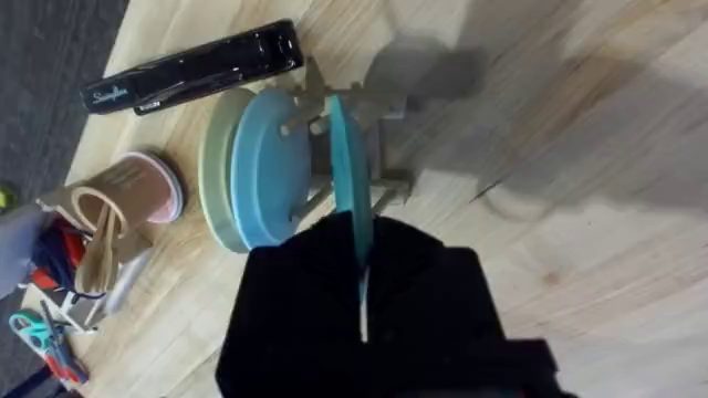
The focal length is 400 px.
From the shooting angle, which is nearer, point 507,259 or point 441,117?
point 441,117

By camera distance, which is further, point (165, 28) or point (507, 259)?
point (165, 28)

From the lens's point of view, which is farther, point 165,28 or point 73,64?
point 73,64

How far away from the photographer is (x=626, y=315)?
29.5 cm

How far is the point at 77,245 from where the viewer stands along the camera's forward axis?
0.444 metres

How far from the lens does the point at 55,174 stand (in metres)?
2.139

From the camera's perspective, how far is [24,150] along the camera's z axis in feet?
7.077

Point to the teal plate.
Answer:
(349,166)

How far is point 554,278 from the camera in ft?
0.996

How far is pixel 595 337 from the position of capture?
31.1cm

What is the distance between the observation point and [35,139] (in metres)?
2.085

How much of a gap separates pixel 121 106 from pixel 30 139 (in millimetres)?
2355

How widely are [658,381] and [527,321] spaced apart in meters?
0.102

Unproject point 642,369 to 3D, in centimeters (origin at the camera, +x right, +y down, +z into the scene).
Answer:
(21.5, 13.5, 30.7)

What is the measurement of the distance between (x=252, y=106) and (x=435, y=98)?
12.5cm

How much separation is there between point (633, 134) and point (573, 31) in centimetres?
7.3

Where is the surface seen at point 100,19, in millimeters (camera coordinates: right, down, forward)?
(-1039, -699, 1622)

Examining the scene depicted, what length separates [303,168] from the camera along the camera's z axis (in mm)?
291
